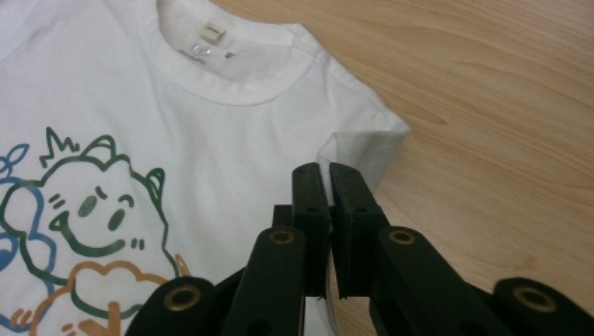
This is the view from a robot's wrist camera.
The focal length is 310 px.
Please determine how far apart the spot at pixel 31,73 and the spot at pixel 318,53 are. I need it in inches. Digits only. 7.8
distance from camera to the spot at pixel 318,53 in inches? Digits only. 7.9
Find the distance between the spot at pixel 461,87 and the camera. I need it in inches. Digits only. 7.8
At what distance from the camera does the spot at pixel 31,73 appear in inches? Digits only. 8.2
